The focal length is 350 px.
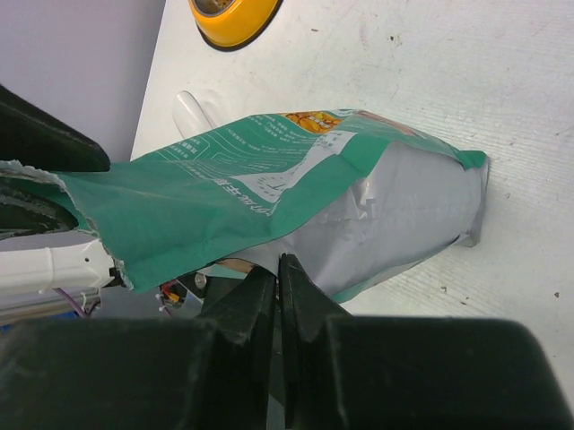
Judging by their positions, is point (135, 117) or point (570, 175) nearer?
point (570, 175)

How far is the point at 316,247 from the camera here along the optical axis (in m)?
0.161

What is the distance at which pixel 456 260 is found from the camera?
375 millimetres

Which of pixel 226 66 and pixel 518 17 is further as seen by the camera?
pixel 226 66

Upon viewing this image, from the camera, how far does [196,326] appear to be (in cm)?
3.3

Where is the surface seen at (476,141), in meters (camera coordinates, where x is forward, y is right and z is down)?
(0.363, 0.199, -0.075)

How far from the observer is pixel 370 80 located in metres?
0.437

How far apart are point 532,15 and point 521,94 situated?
7.5 cm

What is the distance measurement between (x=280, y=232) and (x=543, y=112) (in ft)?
1.090

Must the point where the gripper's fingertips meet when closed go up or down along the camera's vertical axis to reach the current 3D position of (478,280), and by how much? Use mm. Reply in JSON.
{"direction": "down", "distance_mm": 51}

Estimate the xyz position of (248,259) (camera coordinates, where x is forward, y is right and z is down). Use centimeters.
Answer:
(12.5, -1.3, 1.6)

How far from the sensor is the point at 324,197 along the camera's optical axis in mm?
147

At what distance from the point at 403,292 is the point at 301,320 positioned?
1.199 ft

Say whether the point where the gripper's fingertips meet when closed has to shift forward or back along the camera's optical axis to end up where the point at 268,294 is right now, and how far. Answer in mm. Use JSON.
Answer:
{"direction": "back", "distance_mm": 52}

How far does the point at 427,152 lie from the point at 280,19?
1.292 ft

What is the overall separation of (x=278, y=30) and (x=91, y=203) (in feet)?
1.667

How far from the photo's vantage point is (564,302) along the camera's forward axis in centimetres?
31.8

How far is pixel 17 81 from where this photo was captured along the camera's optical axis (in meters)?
0.621

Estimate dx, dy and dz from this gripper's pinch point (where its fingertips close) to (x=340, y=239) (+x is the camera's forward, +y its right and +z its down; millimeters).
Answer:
(23, 30, -6)

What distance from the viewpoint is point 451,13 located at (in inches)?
14.94

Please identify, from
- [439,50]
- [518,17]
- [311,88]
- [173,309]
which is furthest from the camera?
[173,309]

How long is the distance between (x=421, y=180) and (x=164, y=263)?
18.0cm

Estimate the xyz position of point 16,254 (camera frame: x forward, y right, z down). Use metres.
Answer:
(0.469, -0.361, 0.055)

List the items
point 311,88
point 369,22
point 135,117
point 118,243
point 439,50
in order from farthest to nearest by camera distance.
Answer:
point 135,117, point 311,88, point 369,22, point 439,50, point 118,243

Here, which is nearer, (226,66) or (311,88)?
(311,88)

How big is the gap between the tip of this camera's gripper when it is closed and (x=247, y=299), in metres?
0.059

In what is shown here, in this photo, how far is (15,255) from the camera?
468 millimetres
